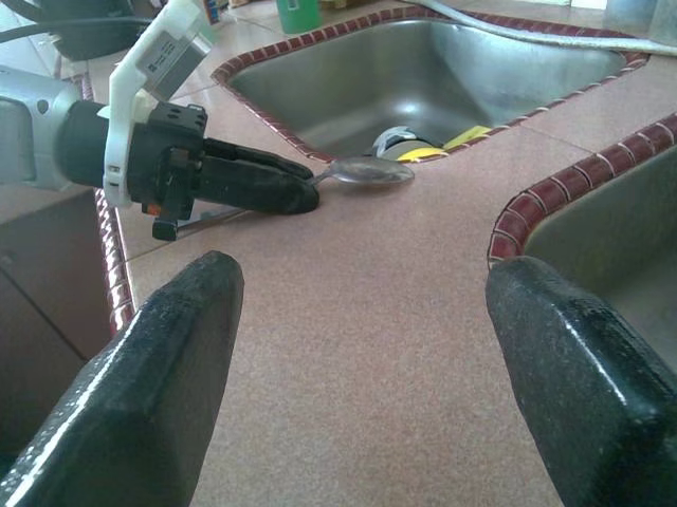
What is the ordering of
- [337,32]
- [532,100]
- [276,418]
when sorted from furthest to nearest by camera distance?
[337,32] > [532,100] > [276,418]

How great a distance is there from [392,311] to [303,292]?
4.7 cm

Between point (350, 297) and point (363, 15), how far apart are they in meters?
0.589

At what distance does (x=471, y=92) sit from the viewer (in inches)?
23.36

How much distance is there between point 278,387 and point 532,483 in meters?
0.095

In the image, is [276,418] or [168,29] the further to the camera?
[168,29]

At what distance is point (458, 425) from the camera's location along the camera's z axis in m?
0.146

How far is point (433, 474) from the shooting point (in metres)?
0.135

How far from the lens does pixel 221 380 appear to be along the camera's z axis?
0.279 feet

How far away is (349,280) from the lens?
0.211 meters

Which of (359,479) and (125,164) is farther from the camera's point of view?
(125,164)

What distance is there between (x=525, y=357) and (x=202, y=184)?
0.199m

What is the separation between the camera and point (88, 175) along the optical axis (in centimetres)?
23.6

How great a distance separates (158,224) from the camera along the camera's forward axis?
9.15 inches

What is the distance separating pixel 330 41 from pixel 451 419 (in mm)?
597

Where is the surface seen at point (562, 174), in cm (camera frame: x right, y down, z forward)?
(13.3, -4.3, 25.0)

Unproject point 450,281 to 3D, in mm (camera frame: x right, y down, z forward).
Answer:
(53, 16, 199)

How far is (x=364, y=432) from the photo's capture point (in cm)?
15.0

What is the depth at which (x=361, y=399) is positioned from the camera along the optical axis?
16.0 cm

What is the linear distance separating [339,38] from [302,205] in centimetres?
46.1

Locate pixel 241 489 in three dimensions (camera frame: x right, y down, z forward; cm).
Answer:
(-3.2, 8.2, 14.3)

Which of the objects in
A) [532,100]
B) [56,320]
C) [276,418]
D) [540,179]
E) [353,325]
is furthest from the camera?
[56,320]

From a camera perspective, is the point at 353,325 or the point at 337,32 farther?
the point at 337,32
